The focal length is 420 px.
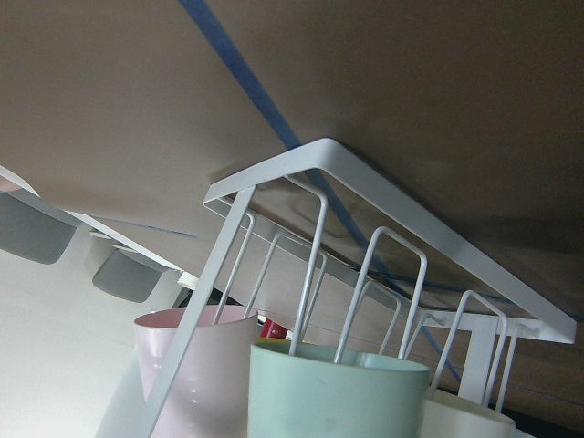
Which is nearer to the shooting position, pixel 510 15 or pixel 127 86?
pixel 510 15

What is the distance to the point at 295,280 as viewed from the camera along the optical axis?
46.1 centimetres

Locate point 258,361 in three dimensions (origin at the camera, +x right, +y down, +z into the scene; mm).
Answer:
(-13, 55, 165)

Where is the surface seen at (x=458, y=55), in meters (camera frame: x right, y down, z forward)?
(0.046, -0.046, 0.117)

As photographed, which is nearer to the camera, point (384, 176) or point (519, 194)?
point (519, 194)

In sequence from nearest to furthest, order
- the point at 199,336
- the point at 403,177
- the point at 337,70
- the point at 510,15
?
the point at 510,15, the point at 337,70, the point at 403,177, the point at 199,336

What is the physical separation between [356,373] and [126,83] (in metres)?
0.160

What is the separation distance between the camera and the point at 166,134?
0.232m

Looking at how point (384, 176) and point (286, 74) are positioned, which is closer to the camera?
point (286, 74)

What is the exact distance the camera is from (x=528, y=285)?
0.813 feet

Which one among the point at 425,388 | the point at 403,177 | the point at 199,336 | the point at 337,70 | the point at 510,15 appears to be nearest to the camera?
the point at 510,15

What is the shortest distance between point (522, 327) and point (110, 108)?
0.292 m

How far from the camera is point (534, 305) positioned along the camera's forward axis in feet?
0.824

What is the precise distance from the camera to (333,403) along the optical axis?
0.143 m

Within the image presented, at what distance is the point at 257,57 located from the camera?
14.7 cm

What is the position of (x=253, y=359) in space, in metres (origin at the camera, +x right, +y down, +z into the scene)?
(-0.016, 0.056, 0.172)

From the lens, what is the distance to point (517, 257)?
22.0 cm

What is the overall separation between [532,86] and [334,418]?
12.0 cm

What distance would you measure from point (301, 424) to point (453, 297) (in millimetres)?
212

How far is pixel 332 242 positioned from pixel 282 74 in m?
0.167

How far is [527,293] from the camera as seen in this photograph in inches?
9.76

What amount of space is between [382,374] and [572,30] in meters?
0.113

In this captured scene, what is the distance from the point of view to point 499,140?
144 millimetres
